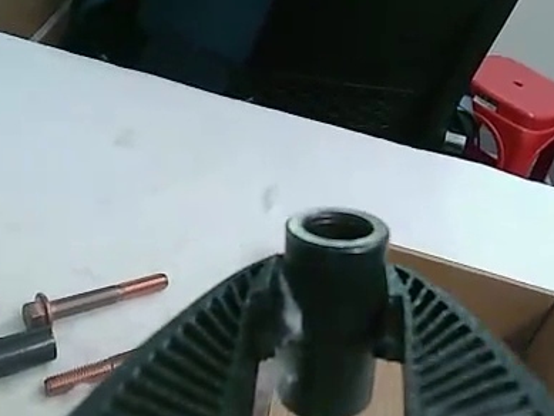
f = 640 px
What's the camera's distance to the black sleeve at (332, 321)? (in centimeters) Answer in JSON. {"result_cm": 11.9}
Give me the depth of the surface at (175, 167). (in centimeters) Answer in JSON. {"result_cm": 45.1}
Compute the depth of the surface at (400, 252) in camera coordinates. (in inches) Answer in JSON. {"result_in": 13.9}
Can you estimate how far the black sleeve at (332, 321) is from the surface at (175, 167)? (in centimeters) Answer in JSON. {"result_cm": 34.5}
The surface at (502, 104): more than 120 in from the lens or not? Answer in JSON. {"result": false}
